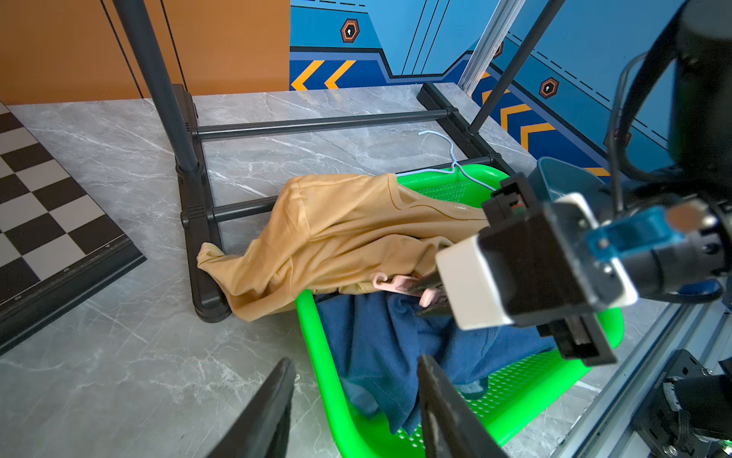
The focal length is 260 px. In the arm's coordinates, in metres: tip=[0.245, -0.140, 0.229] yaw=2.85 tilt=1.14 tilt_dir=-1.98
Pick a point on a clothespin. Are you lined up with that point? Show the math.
Clothespin: pixel (395, 283)
Where the gripper would land if it went straight down: (319, 403)
Error right in the image ≈ 0.052 m
Error up in the image ≈ 0.076 m
Image right, in the arm's axes = (cos(yaw), sin(yaw)) = (cos(2.85), sin(2.85)) = (-0.958, 0.287)
Image up, in the arm's axes = (-sin(yaw), cos(yaw)) = (-0.287, -0.958)
Move = error right × image right + error up × image up = 0.052 × (-0.958, 0.287) + 0.076 × (-0.287, -0.958) = (-0.072, -0.058) m
Goal = tip + move = (0.245, -0.140) + (-0.072, -0.058) = (0.173, -0.198) m
Distance to move = √((-0.072)² + (-0.058)²) = 0.092 m
Lined up (within 0.02 m)? 0.092 ≥ 0.02, so no
